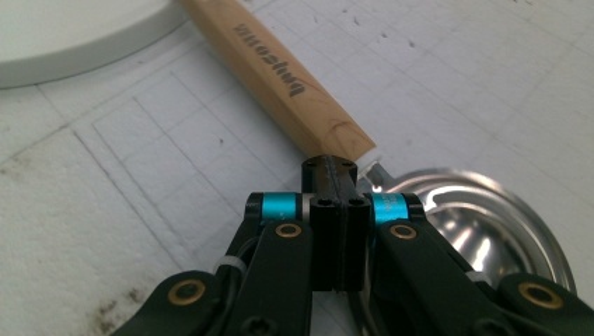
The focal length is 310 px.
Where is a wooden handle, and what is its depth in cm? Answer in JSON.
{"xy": [297, 102], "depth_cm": 11.4}
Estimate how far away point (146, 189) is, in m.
0.115
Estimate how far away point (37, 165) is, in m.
0.118
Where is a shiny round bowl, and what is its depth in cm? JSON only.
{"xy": [496, 231], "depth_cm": 11.0}
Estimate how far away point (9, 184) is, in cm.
11.4
